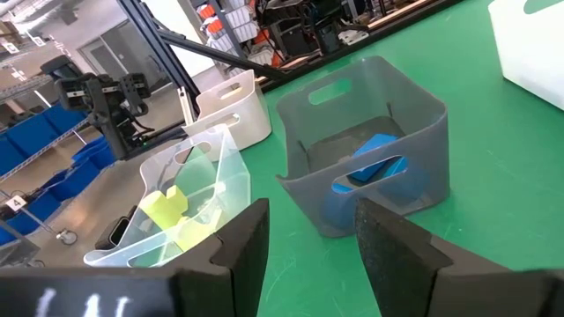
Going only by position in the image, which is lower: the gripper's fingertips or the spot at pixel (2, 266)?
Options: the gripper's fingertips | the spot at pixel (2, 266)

the spot at pixel (2, 266)

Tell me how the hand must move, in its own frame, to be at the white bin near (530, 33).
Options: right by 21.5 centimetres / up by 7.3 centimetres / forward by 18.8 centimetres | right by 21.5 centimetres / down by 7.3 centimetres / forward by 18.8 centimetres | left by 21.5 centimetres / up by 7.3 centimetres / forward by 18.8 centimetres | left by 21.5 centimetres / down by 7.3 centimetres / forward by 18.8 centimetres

right by 21.5 centimetres / up by 7.3 centimetres / forward by 18.8 centimetres

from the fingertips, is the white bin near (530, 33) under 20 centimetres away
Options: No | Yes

No

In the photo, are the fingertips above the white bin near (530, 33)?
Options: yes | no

no

